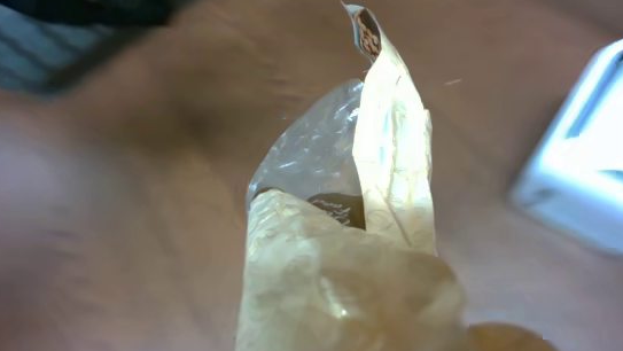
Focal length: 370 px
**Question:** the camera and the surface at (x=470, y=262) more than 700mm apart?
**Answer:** no

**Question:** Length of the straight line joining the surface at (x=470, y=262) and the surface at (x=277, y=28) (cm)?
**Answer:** Best guess: 33.4cm.

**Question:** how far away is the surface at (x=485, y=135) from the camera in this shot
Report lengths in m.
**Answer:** Close to 0.334m.

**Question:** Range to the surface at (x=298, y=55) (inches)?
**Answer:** 16.5in, roughly.

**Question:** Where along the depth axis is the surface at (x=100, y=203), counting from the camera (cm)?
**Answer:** That's 39.2cm.

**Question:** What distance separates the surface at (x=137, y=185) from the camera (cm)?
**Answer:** 39.2cm or so.

